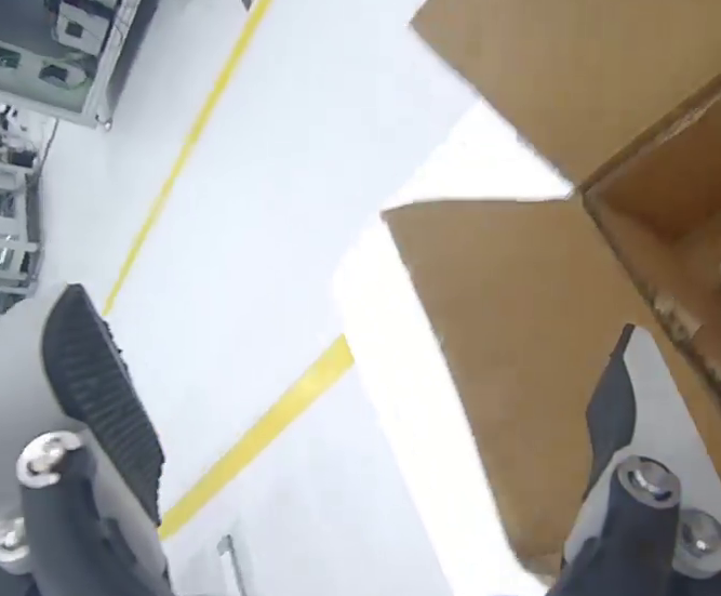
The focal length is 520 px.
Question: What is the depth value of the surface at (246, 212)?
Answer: approx. 6.5 feet

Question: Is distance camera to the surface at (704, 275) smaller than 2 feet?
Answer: yes

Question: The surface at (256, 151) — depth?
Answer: approx. 6.5 feet

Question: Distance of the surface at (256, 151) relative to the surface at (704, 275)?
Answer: approx. 6.0 feet

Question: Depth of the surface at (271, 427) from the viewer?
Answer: approx. 5.7 feet

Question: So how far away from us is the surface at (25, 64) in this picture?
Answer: approx. 9.6 feet

